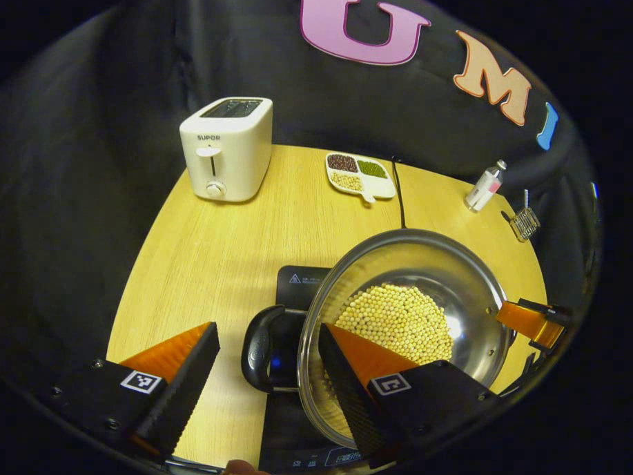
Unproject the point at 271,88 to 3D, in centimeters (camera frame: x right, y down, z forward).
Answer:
(-7.9, -38.6, 38.7)

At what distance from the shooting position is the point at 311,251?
0.902 ft

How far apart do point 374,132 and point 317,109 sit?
0.461 feet

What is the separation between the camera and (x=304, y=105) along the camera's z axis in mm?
422

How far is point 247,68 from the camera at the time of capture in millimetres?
334

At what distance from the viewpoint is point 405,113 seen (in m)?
0.395

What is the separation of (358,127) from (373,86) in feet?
0.396

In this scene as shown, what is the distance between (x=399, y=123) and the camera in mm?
415

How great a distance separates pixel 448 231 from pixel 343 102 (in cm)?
36.8

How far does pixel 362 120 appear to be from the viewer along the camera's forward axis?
428mm

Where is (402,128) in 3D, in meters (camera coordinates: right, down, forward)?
(0.212, -0.274, 0.423)

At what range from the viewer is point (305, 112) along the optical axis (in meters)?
0.434

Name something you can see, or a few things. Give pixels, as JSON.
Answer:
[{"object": "cooktop", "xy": [298, 282]}, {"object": "toaster", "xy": [228, 149]}, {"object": "pot", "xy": [450, 274]}]

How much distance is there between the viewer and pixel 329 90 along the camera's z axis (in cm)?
38.7
